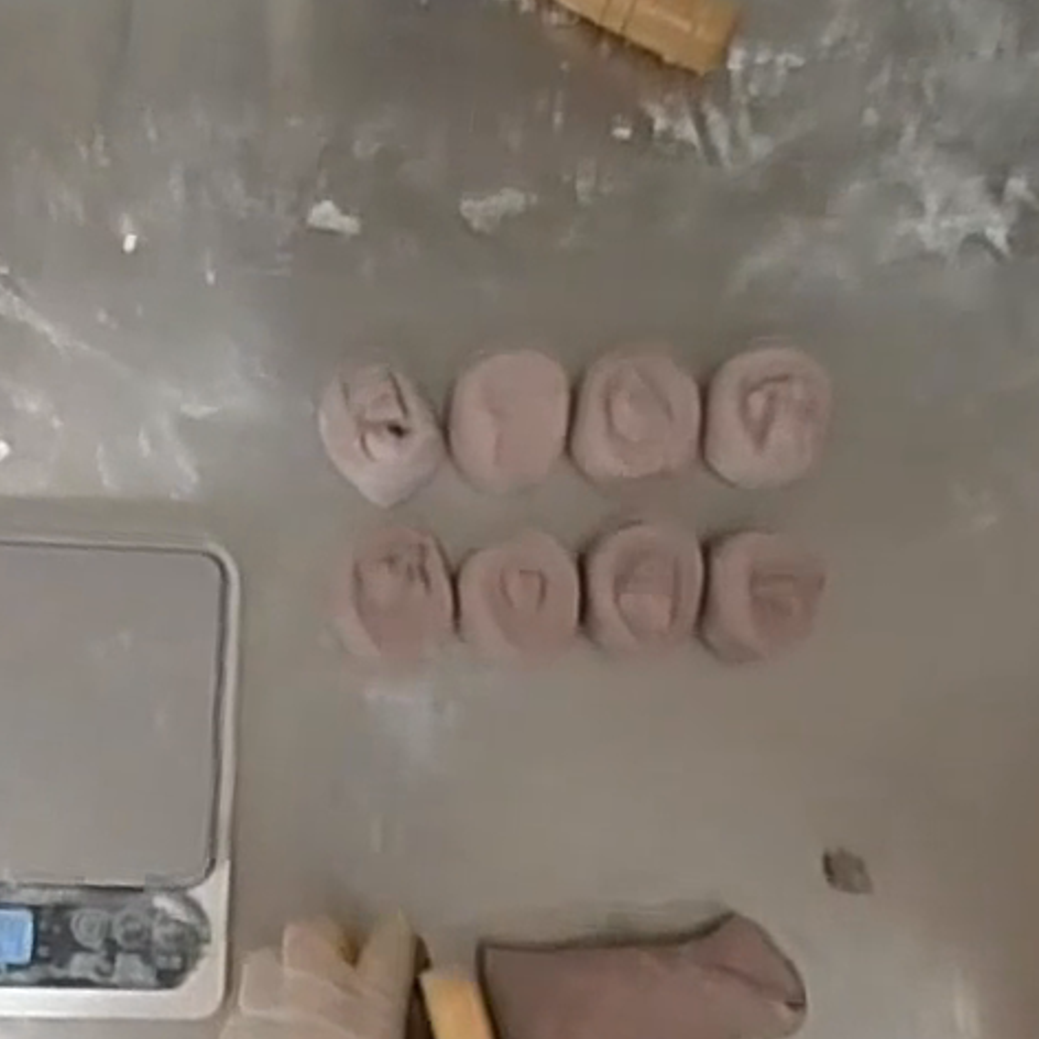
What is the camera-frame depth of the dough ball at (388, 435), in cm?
56.0
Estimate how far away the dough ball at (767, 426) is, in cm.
57.3
